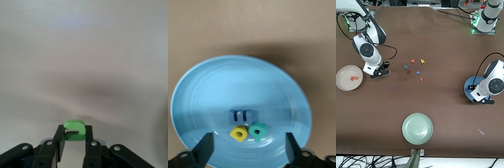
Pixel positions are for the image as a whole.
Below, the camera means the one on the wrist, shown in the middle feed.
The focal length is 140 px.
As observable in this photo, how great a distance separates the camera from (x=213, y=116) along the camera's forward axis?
217mm

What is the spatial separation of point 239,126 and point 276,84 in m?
0.092

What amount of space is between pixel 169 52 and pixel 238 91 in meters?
0.113

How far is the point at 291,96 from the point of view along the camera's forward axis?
7.10 inches

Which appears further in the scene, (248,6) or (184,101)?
(184,101)

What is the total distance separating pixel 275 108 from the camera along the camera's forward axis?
0.198 meters

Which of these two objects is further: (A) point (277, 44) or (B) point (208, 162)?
(B) point (208, 162)

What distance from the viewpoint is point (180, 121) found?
208 mm

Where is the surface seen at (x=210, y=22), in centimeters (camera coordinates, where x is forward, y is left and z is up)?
(17.8, 5.4, 8.0)

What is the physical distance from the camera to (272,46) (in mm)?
177

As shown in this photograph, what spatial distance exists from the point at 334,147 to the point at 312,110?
83 millimetres

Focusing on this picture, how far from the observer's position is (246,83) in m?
0.190

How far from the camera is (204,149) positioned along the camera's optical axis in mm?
126

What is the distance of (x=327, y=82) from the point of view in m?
0.184

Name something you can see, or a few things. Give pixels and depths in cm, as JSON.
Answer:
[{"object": "blue plate", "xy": [233, 80], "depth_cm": 19.2}]

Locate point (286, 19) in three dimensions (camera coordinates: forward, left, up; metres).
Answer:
(0.165, -0.042, 0.080)

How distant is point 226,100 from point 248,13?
0.402 feet

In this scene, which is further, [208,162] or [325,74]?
[208,162]
